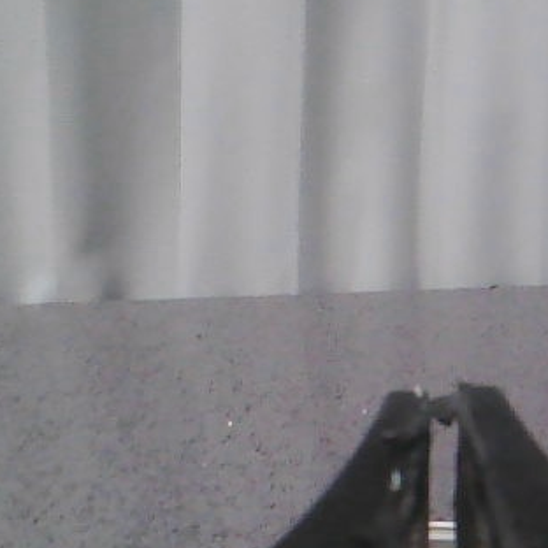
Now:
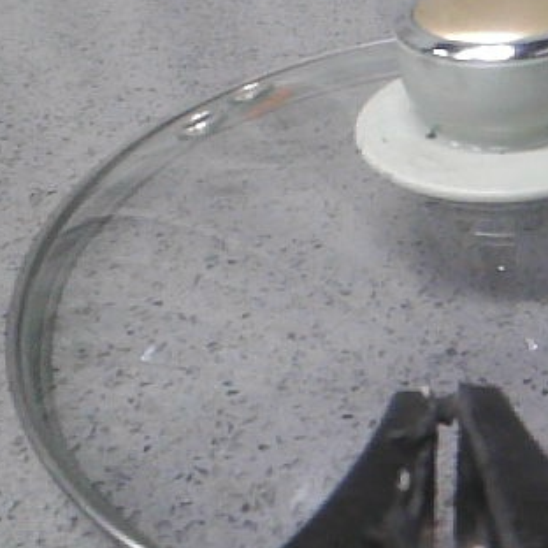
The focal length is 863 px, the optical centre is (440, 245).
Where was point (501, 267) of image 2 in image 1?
out of view
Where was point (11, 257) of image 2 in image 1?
out of view
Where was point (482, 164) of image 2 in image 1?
out of view
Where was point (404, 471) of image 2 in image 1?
on the gripper
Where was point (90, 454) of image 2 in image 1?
out of view
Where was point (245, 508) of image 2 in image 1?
out of view
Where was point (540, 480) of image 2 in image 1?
on the gripper
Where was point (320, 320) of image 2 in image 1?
out of view
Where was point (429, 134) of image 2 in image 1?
out of view
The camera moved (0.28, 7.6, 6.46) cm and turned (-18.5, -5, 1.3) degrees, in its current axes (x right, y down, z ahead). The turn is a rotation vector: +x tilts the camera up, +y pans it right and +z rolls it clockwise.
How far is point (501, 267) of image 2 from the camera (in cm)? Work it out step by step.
Match in image 1: out of view, so can't triangulate
Depth ≈ 22.0 cm
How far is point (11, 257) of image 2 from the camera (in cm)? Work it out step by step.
Match in image 1: out of view, so can't triangulate
Depth ≈ 23.9 cm
